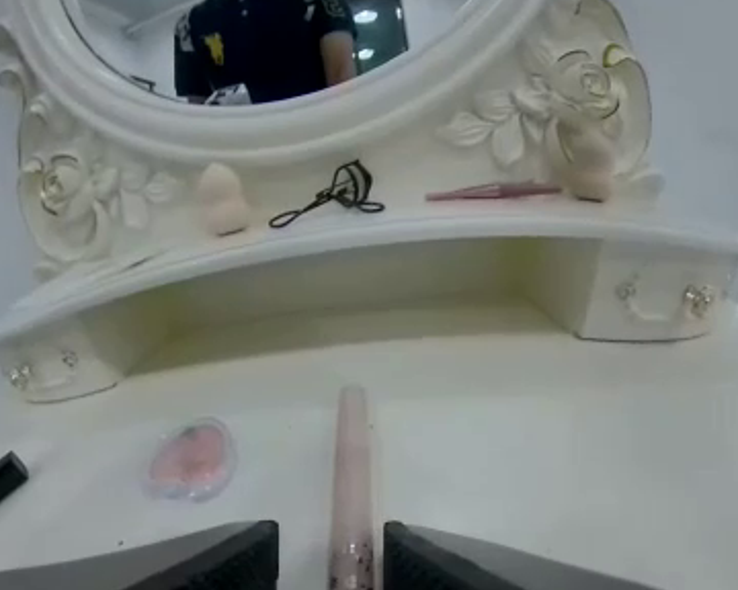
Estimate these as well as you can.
Which is farther from the spot the photo was taken from, the long pink tube at x=347, y=459 or the surface at x=603, y=375?
Answer: Of the long pink tube at x=347, y=459 and the surface at x=603, y=375, the one farther from the camera is the surface at x=603, y=375.
Determine whether the surface at x=265, y=416 or the surface at x=367, y=275 is closer to the camera.
Answer: Looking at the surface at x=265, y=416 and the surface at x=367, y=275, what sits nearer the lens is the surface at x=265, y=416.
How far from the camera would you say the surface at x=290, y=425 is?
Answer: Looking through the camera, the surface at x=290, y=425 is about 15.7 centimeters away.
In this picture, how far from the camera is the surface at x=216, y=236?
Answer: The camera is separated from the surface at x=216, y=236 by 24.4 centimeters.
For this image, determine the depth of the surface at x=171, y=353.
Answer: The distance between the lens and the surface at x=171, y=353 is 25.4 centimeters.
Distance of the surface at x=54, y=220 from camera < 10 centimeters? Return a boolean.
Answer: false
how far is it the surface at x=216, y=236 to the long pink tube at x=347, y=459
Answer: Between the surface at x=216, y=236 and the long pink tube at x=347, y=459, the distance is 21.1 centimeters.
